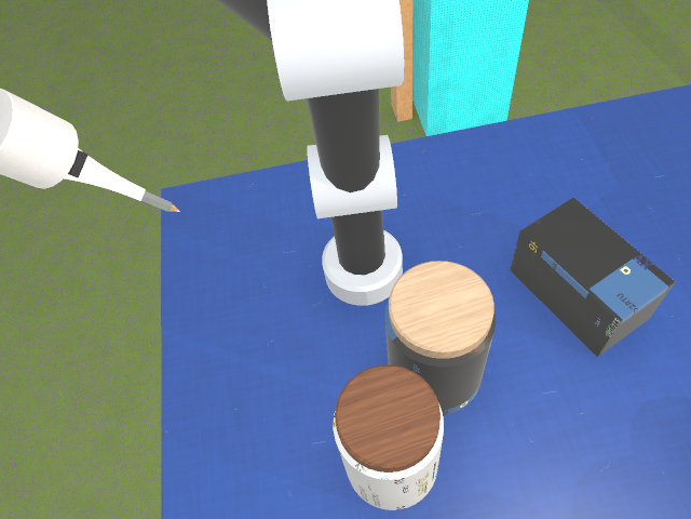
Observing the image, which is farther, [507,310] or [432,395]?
[507,310]

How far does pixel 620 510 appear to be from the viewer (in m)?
0.469

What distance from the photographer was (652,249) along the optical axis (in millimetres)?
604

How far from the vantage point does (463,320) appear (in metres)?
0.429

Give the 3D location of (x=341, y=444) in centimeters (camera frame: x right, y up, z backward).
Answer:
(-0.3, -13.1, -40.9)

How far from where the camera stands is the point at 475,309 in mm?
433

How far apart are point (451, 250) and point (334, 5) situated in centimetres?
36.8

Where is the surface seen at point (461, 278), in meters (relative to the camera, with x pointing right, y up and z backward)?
(0.090, -0.015, -0.449)

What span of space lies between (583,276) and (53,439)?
1399 millimetres

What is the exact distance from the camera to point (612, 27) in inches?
84.81

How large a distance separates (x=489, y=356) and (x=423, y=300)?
150 millimetres

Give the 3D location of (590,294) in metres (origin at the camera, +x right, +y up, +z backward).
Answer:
(0.213, -0.031, -0.503)

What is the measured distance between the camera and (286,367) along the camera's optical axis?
22.34 inches

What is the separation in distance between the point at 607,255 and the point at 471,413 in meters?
0.189

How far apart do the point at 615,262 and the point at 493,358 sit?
0.463ft

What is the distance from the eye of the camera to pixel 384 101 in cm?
204.0

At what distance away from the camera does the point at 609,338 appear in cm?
51.2

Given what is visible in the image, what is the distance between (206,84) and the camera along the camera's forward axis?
7.148ft

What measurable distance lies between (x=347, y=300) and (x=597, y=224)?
0.826 feet
